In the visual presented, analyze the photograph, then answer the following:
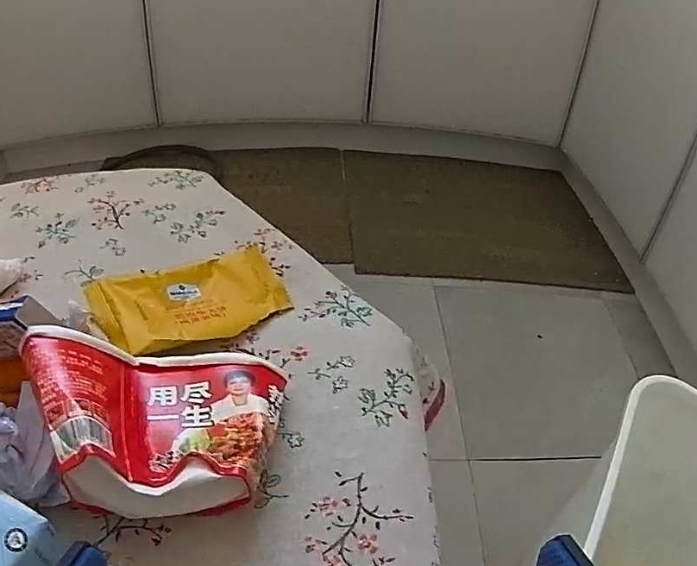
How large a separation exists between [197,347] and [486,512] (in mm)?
378

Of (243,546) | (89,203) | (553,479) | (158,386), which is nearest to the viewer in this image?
(243,546)

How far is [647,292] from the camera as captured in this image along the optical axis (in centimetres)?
78.8

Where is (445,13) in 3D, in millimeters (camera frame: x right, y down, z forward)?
(174, -495, 865)

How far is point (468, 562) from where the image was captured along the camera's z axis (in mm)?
477

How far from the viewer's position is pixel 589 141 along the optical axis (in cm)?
92.3

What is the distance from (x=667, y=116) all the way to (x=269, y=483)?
760mm

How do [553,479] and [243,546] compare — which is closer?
[243,546]

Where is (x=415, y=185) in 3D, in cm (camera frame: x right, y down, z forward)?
(12.6, -18.8, 100.3)

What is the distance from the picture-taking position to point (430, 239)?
877 millimetres

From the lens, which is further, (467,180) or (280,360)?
(467,180)

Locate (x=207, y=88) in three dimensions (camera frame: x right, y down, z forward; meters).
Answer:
(-0.256, -0.378, 0.940)

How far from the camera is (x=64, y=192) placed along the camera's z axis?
0.443 meters

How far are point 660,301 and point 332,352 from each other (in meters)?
0.656

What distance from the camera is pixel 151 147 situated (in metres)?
1.032

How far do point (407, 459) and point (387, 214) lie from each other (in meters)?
0.681

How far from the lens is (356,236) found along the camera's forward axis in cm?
86.8

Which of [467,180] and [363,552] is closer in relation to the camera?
[363,552]

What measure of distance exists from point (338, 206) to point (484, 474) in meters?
0.535

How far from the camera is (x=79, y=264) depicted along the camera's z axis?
37.5 cm

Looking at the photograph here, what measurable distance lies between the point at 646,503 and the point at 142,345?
0.422 metres

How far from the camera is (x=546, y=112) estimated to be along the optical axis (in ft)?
3.262

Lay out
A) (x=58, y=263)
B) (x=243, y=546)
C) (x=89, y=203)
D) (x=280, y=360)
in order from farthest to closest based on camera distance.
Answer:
1. (x=89, y=203)
2. (x=58, y=263)
3. (x=280, y=360)
4. (x=243, y=546)
